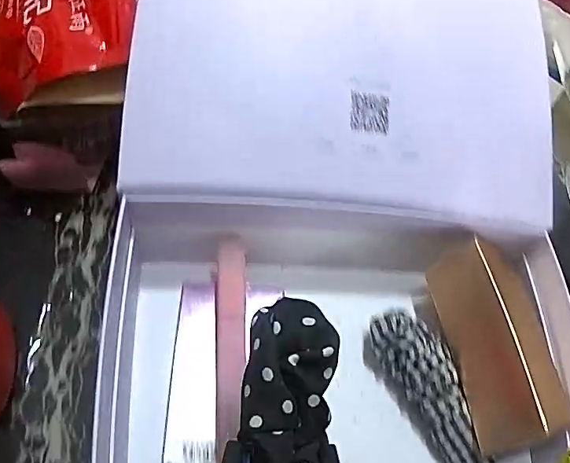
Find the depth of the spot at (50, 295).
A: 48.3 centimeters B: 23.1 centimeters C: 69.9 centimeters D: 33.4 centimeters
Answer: B
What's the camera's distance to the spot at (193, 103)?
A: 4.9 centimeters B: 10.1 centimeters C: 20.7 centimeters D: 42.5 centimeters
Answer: C
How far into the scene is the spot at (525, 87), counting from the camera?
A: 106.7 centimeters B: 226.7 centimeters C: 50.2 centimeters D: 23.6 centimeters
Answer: D
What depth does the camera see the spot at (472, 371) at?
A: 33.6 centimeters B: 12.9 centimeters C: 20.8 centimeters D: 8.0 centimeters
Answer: C
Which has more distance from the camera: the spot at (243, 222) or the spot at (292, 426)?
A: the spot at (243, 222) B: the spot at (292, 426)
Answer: A
